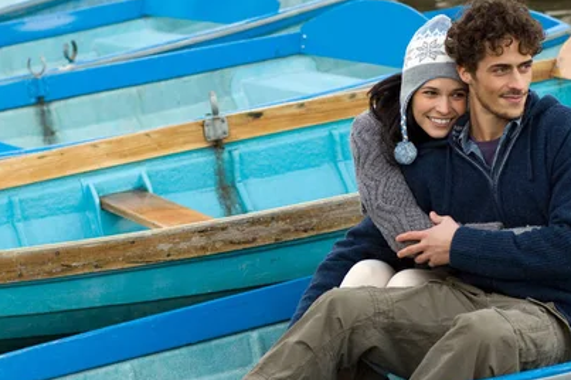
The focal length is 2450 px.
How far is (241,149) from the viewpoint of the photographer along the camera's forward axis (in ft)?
40.4

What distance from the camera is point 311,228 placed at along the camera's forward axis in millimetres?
10747

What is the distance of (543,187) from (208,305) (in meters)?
1.88

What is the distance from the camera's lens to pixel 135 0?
1935cm

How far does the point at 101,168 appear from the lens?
1182cm

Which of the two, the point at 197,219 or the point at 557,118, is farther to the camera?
the point at 197,219

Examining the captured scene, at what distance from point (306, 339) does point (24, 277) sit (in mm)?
3036

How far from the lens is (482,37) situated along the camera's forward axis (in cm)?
728

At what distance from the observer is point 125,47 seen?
1812 centimetres

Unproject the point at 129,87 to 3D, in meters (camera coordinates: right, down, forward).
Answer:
(-0.96, -0.63, 15.08)

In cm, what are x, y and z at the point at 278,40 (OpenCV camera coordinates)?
(-5, -97, 1590)

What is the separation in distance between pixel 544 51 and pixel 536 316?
842cm

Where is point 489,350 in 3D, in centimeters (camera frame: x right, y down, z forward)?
(62, 49, 741)

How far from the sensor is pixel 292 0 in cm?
2058

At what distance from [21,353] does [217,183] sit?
3.86m

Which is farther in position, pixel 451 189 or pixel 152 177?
pixel 152 177

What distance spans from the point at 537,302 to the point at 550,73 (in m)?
6.24

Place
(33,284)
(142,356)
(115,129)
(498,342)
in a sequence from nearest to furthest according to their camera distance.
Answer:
(498,342)
(142,356)
(33,284)
(115,129)

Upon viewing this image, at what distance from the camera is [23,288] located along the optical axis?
34.5 ft

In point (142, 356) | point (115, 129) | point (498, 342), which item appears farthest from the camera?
point (115, 129)

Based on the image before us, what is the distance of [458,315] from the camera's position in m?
7.52

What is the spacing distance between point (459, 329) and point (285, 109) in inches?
199
